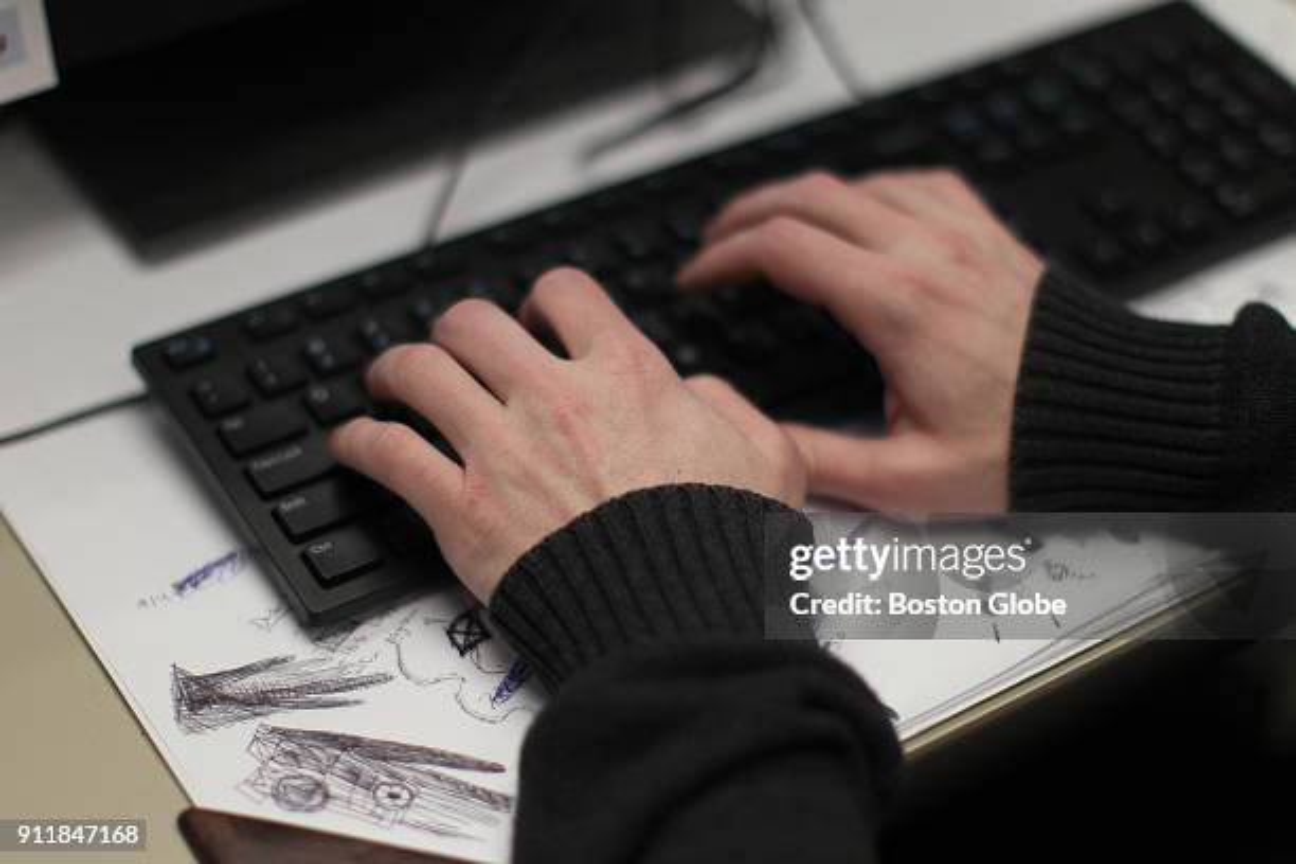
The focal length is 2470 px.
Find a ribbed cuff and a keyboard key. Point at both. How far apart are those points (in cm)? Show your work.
Ribbed cuff: pixel (642, 574), depth ≈ 58.6 cm
Keyboard key: pixel (325, 505), depth ≈ 62.0 cm
Offset in the image plane ≈ 8.1 cm
Depth offset = 62.0 − 58.6 = 3.4 cm
Distance = √(offset in the image plane² + depth offset²) = √(8.1² + 3.4²) = 8.8 cm
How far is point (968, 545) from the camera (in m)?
0.637
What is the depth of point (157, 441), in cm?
65.8
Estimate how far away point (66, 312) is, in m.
0.692
